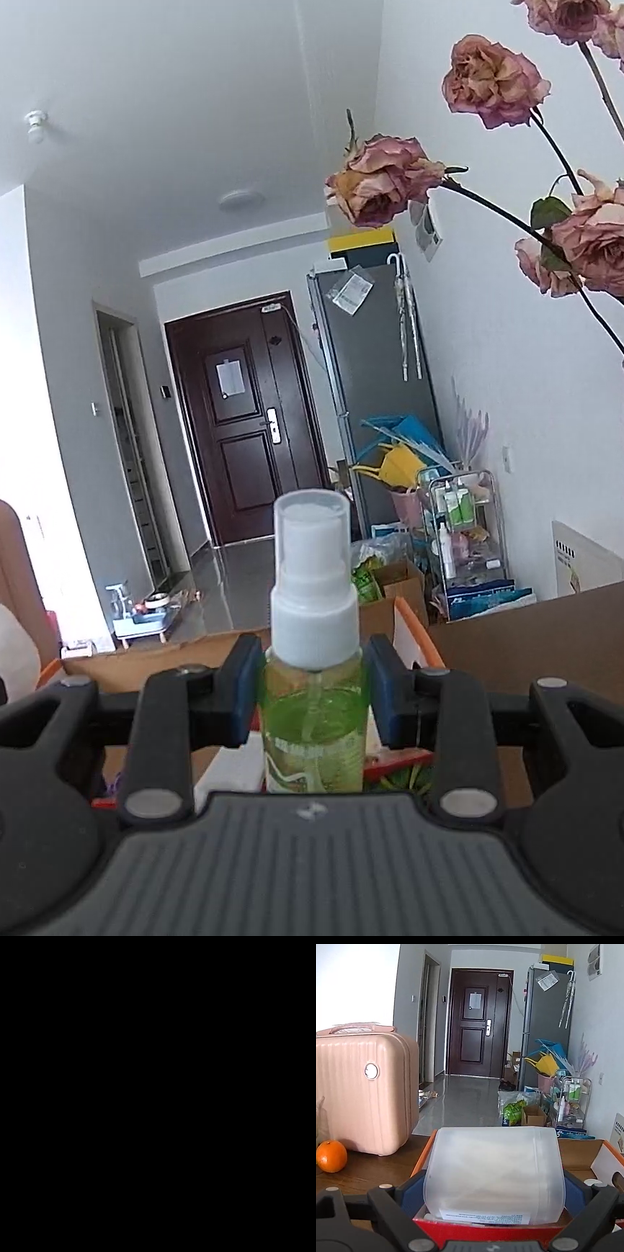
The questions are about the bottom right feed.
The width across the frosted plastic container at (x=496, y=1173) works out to 0.077 meters.
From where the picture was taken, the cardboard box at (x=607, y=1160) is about 0.415 meters away.
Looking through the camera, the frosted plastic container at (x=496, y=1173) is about 0.133 meters away.
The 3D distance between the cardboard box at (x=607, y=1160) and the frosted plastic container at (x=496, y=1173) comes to 0.356 meters.
